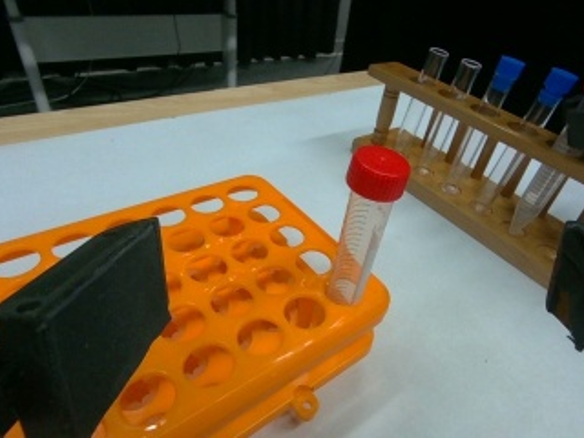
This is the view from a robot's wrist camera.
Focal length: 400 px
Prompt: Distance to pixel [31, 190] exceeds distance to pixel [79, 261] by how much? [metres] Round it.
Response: 0.22 m

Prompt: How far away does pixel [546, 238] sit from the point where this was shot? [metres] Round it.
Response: 0.28 m

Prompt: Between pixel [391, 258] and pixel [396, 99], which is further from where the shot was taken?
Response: pixel [396, 99]

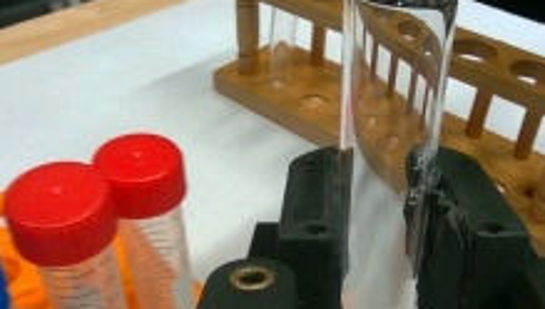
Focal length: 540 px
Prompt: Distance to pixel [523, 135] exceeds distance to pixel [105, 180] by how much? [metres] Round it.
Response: 0.17 m

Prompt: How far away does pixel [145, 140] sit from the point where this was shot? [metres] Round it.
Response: 0.13 m

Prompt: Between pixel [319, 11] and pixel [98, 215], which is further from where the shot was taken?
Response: pixel [319, 11]

